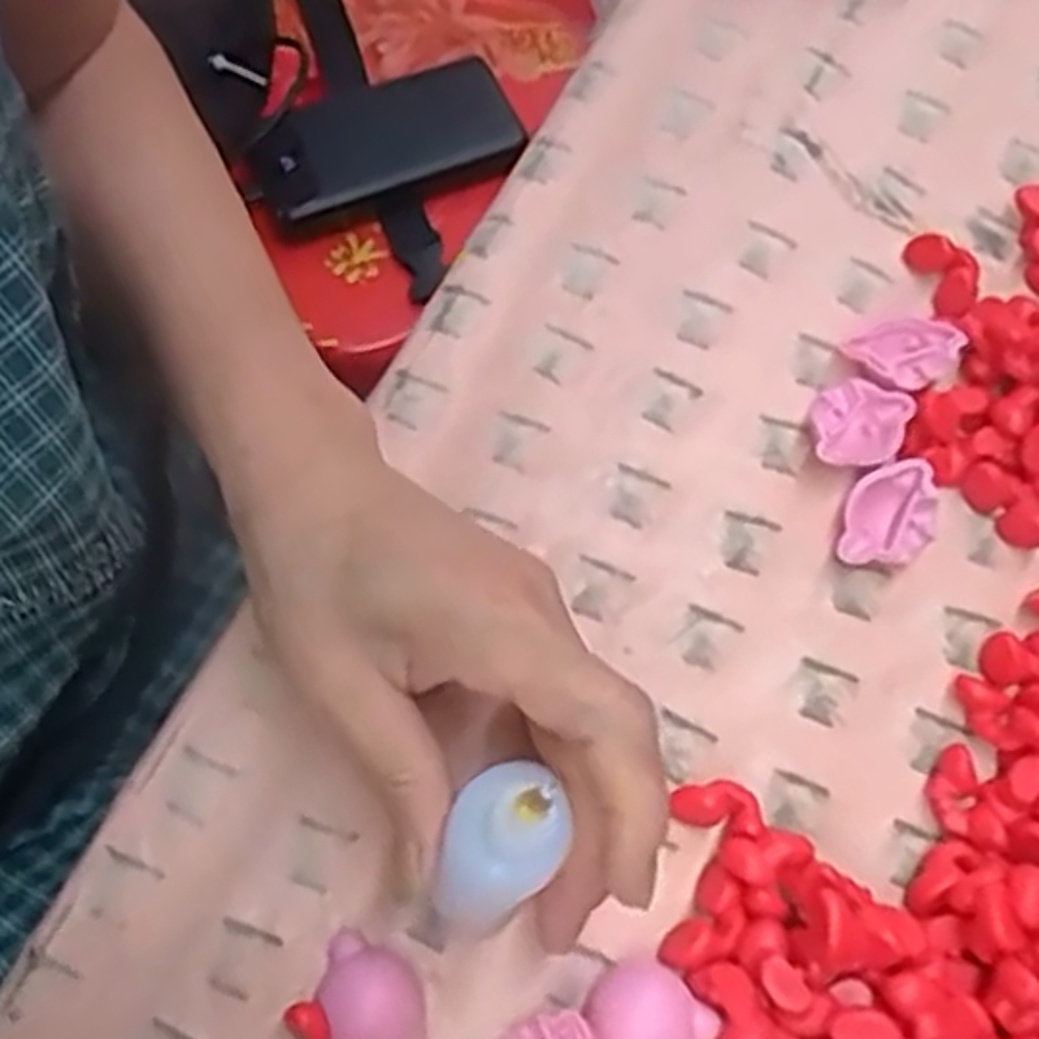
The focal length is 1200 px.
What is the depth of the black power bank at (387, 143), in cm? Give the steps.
Endpoints: (256, 179), (505, 96)
Physical size ~ 15.6 cm
Apparent size = sqrt((505 - 256)**2 + (179 - 96)**2) = 262 px
Distance = focal length * physical size / apparent size = 1200 * 15.6 / 262 = 71.5 cm
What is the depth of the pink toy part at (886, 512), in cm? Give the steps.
Endpoints: (895, 461), (894, 566)
Physical size ~ 3.3 cm
Apparent size = sqrt((895 - 894)**2 + (566 - 461)**2) = 105 px
Distance = focal length * physical size / apparent size = 1200 * 3.3 / 105 = 37.7 cm
